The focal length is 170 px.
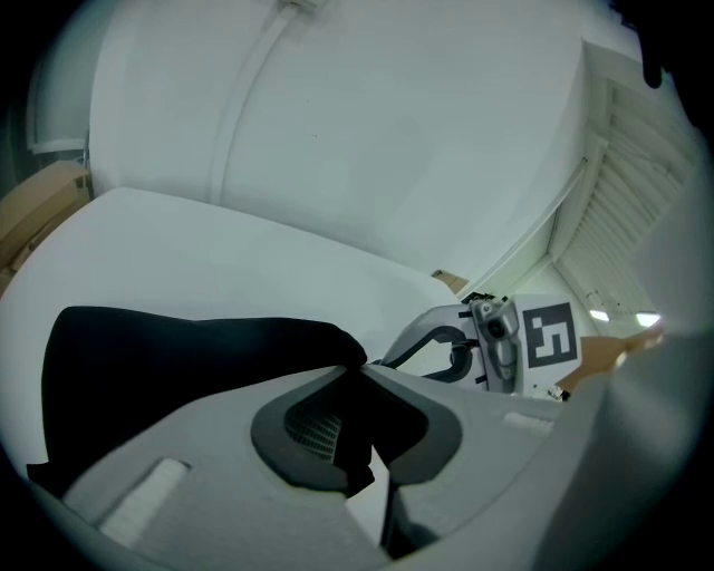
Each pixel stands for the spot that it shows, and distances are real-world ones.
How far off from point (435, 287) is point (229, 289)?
67.5 cm

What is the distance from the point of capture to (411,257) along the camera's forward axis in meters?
0.742

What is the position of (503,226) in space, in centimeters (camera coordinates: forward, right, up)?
(83.8, 95.0, 36.3)

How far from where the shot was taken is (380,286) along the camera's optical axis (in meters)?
0.435

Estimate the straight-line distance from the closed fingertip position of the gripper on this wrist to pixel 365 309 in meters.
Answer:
0.236

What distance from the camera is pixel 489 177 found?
0.517 m

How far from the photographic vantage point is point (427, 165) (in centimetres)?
43.0

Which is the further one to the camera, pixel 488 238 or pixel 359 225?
pixel 488 238

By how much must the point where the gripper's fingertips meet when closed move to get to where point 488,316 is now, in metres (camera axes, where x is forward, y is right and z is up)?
(0.025, 0.119, 0.022)

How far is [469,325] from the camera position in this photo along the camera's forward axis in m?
0.149

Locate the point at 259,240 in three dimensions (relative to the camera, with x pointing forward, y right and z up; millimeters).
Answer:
(310, -193, 88)

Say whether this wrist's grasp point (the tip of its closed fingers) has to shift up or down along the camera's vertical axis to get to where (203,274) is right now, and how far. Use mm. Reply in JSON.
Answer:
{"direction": "up", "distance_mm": 66}

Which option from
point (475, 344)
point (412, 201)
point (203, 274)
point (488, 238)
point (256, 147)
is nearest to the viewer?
point (475, 344)

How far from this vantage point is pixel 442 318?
158 mm

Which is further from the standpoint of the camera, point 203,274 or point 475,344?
point 203,274

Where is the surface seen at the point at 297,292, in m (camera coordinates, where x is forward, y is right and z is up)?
(0.280, -0.099, -0.016)

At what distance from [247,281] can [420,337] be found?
25.4 centimetres

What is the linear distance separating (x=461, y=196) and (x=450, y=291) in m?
0.415

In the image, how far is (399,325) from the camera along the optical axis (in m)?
0.373

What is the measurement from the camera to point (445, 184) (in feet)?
1.635

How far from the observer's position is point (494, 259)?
1151 millimetres

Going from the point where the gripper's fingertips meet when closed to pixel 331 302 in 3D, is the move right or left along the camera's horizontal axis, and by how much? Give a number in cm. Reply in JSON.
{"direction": "left", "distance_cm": 5.0}

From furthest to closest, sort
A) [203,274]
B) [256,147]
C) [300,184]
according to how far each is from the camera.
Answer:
[300,184], [256,147], [203,274]

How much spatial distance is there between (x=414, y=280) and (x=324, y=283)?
367mm

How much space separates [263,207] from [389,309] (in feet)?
1.368

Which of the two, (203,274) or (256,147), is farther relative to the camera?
(256,147)

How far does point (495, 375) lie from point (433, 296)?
483 millimetres
